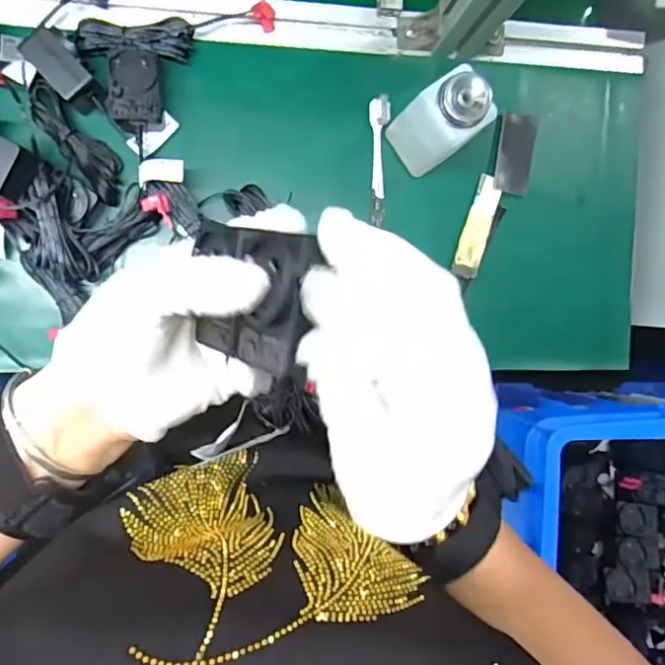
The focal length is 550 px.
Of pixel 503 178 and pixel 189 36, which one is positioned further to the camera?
pixel 503 178

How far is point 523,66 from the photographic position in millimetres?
526

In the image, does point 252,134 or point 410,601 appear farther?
point 252,134

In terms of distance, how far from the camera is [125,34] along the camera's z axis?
0.46m

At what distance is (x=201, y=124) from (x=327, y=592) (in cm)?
41.4

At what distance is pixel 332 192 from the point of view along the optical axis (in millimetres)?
510

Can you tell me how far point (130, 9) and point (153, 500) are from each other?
436 mm

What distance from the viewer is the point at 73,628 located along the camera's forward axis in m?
0.17

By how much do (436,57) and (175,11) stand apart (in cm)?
23.5

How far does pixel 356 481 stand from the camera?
239mm

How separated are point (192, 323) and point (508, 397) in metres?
0.57

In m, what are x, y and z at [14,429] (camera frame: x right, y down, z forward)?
(-0.143, 0.044, 0.248)

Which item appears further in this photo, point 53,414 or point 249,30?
point 249,30

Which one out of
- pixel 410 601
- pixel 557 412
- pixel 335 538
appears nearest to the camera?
pixel 410 601

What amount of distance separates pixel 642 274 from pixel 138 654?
2.202 ft

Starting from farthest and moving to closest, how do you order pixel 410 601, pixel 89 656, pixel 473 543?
pixel 473 543 > pixel 410 601 > pixel 89 656

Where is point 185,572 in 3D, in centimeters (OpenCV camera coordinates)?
(-5.3, 8.7, 19.9)

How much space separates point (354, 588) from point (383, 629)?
0.78 inches

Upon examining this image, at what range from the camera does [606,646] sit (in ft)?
0.99

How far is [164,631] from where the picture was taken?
17.2 cm

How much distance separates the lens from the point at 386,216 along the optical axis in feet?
1.67

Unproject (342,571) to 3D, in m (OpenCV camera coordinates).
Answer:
(0.004, 0.095, 0.219)

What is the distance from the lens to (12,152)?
395 mm
